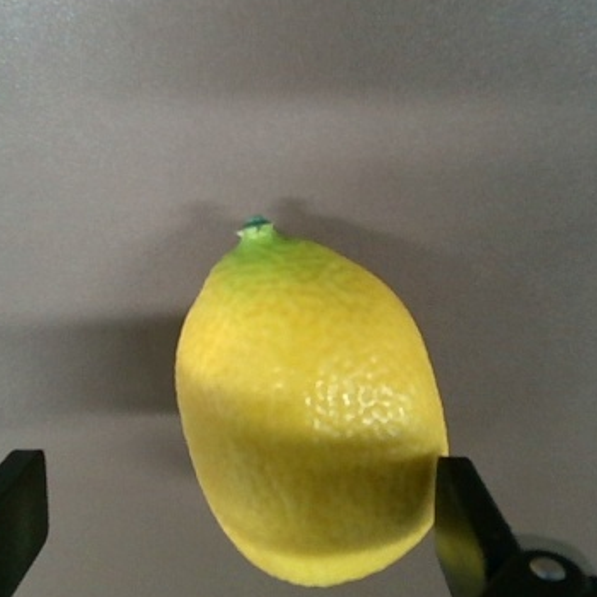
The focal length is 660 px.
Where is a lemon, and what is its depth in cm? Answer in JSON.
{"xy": [306, 388], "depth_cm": 13.6}
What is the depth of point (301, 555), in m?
0.142
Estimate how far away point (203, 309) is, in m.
0.156
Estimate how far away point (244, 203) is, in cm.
17.6
